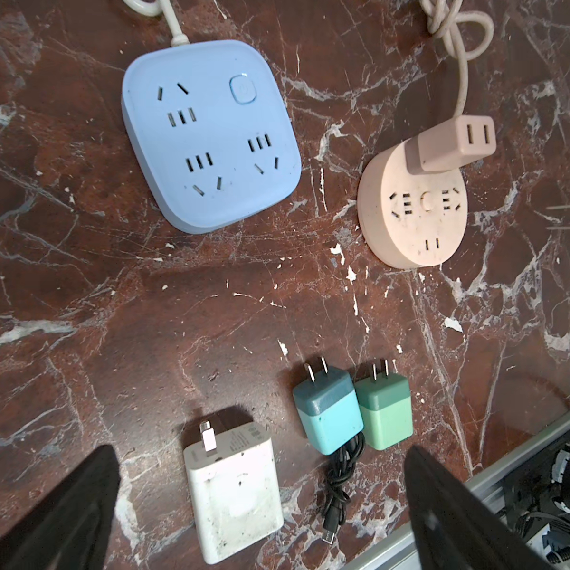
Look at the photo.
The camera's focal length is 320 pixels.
If someone pokes the left side of the white charger located at (231, 471) from the camera's perspective, does it slide closer or farther with respect to the green plug located at (383, 393)?
closer
Poking the green plug located at (383, 393) so it moves toward the image's vertical centre line: right or left side?
right
